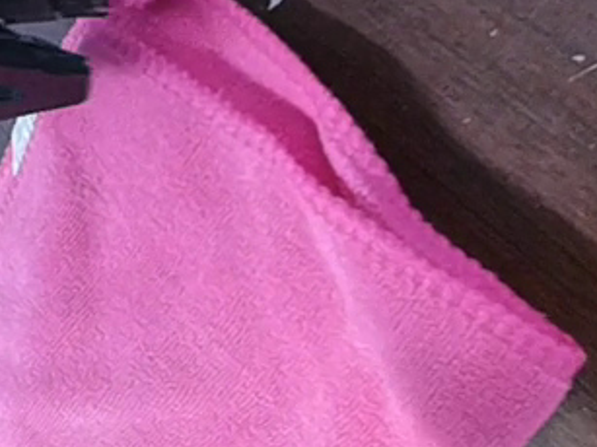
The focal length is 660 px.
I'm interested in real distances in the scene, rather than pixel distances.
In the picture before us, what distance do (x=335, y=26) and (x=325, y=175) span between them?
0.125 ft

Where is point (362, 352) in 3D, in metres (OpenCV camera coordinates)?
(0.013, 0.026, 0.131)

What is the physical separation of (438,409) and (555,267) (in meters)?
0.036

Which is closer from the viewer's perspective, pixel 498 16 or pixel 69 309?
pixel 498 16

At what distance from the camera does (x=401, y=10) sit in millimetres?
138

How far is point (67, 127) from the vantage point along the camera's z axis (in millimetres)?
165

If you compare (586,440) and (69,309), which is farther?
(69,309)

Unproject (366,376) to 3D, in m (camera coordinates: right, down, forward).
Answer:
(0.014, 0.031, 0.131)

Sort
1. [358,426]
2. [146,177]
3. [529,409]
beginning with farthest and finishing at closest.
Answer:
[146,177], [358,426], [529,409]

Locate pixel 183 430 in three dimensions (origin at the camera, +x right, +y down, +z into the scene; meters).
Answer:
(-0.028, 0.051, 0.154)

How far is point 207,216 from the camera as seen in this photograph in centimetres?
15.0

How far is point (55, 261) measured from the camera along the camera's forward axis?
173 millimetres

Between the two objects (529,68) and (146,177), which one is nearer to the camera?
(529,68)

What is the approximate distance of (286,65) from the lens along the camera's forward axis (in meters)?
0.139

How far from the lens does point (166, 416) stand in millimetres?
157

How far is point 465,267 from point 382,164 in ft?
0.087

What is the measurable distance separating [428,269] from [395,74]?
45mm

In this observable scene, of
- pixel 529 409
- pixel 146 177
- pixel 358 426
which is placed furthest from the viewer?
pixel 146 177

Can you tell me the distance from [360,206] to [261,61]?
0.042 metres

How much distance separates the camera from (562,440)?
12.4cm

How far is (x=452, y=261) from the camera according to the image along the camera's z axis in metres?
0.121

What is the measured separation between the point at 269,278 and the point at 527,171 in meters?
0.059

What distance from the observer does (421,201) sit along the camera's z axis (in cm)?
13.8
